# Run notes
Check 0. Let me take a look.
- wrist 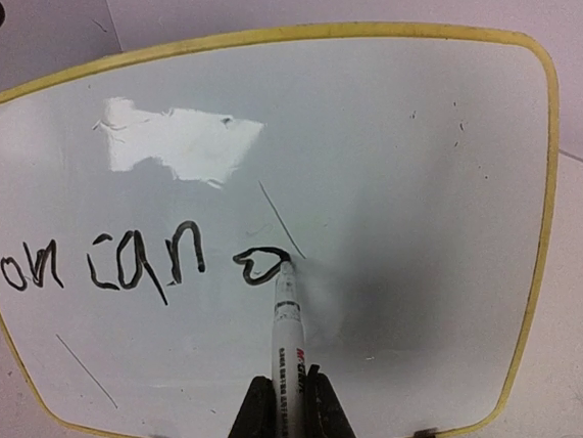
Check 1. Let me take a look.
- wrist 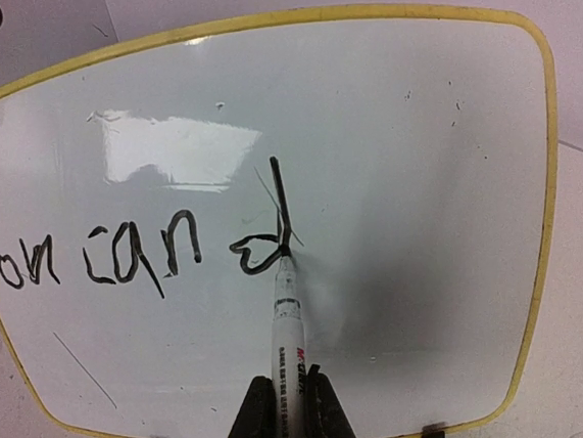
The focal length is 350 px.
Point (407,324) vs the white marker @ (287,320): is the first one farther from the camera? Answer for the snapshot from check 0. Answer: yep
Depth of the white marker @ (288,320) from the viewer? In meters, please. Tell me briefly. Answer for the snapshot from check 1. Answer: I'd say 0.105 m.
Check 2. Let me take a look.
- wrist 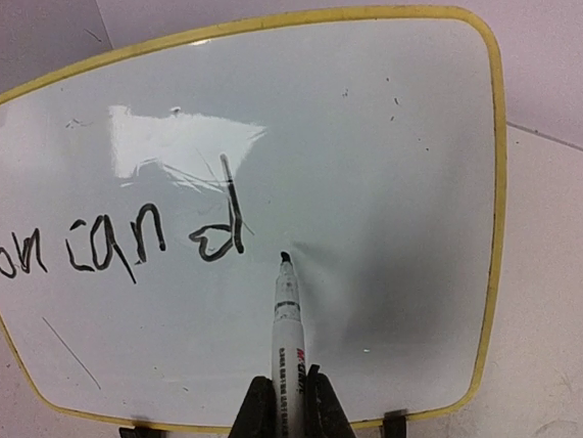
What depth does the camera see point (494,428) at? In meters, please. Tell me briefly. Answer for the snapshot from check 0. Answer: Roughly 0.186 m from the viewpoint.
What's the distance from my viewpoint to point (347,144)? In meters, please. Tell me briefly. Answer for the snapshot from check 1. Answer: 0.118 m or so.
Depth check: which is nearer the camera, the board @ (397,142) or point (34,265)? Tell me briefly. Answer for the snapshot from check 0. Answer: Going with the board @ (397,142).
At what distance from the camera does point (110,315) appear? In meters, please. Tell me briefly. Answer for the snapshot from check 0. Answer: Close to 0.141 m.
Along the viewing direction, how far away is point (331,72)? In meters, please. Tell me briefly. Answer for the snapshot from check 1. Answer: Its depth is about 0.111 m.
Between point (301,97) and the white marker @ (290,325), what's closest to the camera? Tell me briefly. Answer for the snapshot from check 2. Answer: Pretty sure it's the white marker @ (290,325).
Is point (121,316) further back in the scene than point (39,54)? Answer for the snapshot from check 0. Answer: nope
